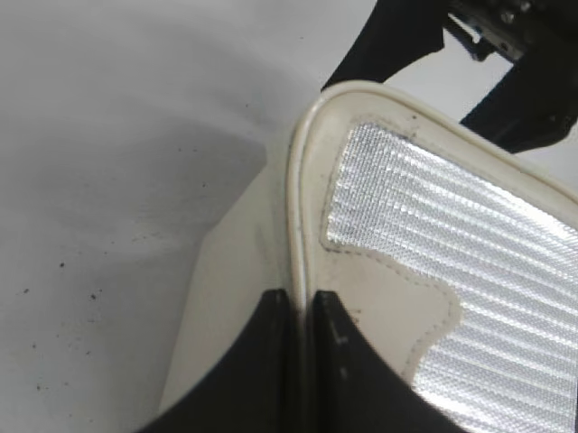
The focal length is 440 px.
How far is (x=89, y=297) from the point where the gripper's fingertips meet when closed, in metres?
0.174

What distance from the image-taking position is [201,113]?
30.3 centimetres

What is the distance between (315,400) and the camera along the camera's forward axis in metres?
0.101

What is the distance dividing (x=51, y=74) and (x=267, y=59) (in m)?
0.145

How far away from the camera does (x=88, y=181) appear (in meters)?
0.268

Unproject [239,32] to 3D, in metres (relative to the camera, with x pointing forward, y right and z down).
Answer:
(0.331, -0.037, -0.126)

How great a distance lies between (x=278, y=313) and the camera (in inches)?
4.00

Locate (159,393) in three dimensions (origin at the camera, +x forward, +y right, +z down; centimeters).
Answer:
(24.6, -7.1, 10.6)

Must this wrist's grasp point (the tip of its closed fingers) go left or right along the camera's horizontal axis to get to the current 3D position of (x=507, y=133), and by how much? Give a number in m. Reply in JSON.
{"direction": "right", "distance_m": 0.095}

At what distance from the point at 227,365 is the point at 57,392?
0.200 metres

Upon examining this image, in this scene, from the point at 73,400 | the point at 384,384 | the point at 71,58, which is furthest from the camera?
the point at 71,58

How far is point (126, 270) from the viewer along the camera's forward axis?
0.260 meters

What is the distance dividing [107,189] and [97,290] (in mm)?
60

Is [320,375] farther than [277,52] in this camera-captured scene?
No

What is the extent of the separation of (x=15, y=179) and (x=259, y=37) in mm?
191

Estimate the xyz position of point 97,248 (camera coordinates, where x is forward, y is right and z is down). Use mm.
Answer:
(259, -111, 27)

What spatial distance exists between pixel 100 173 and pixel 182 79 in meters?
0.086

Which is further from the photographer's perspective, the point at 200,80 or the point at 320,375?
the point at 200,80

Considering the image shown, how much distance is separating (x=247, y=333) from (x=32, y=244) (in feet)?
0.679

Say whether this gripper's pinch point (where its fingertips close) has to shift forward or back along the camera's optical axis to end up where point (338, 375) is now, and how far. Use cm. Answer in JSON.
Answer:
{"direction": "back", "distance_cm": 4.2}

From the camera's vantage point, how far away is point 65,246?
0.835 ft

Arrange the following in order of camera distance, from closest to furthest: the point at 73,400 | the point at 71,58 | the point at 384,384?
the point at 384,384 < the point at 73,400 < the point at 71,58

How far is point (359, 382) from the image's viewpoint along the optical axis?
0.076m

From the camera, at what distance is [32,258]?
0.248 m

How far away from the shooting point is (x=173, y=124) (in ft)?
0.967

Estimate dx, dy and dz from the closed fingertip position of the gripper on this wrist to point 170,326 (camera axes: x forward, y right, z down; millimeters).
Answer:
(137, -71, 40)

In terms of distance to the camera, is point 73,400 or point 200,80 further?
point 200,80
